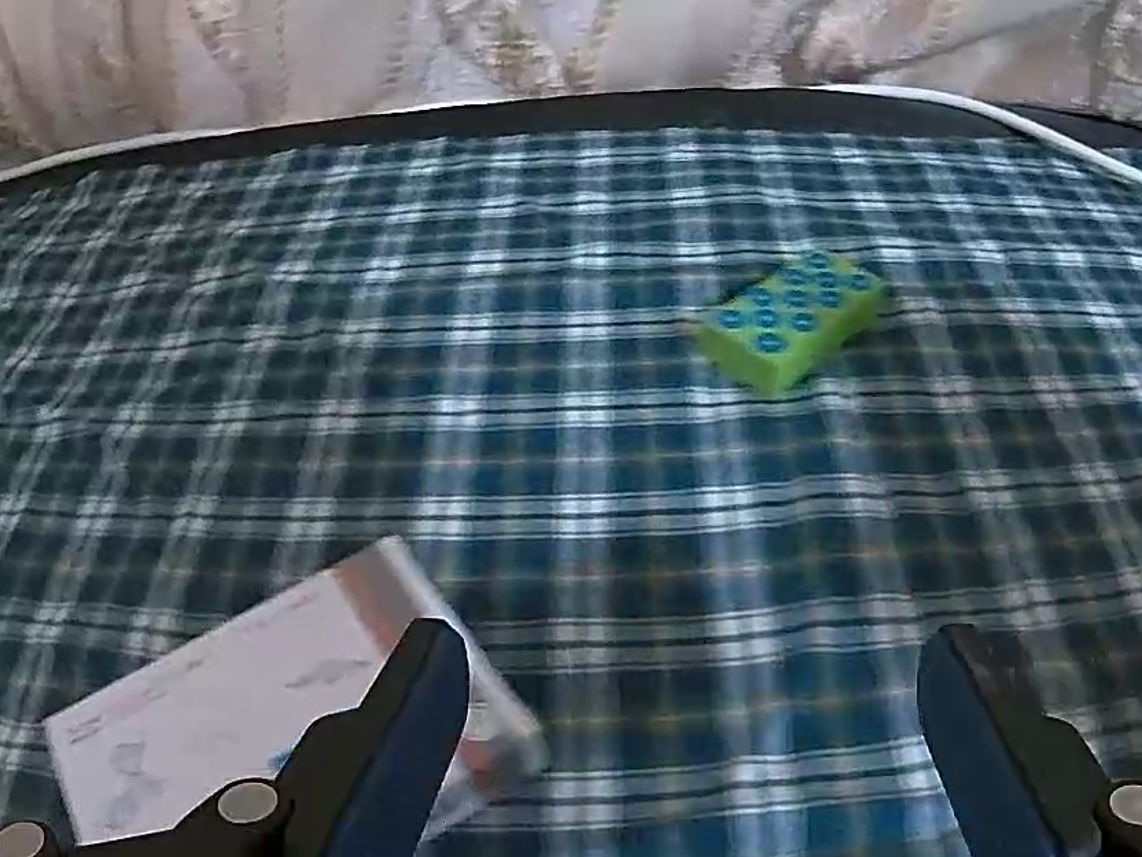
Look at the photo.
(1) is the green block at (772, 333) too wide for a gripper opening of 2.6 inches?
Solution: no
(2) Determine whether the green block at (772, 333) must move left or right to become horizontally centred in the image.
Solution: left
